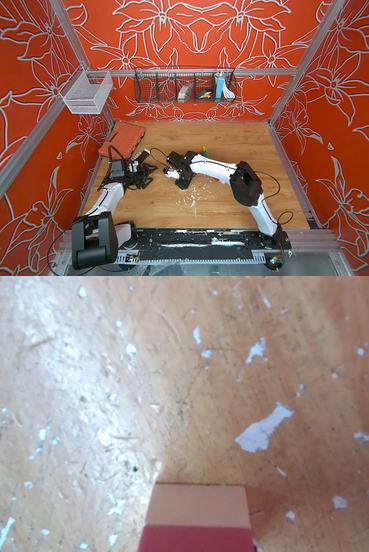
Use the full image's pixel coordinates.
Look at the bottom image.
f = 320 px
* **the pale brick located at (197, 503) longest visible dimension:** 29 millimetres
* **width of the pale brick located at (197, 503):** 12 millimetres
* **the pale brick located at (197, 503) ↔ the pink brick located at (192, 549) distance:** 15 millimetres
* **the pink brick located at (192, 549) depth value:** 84 millimetres
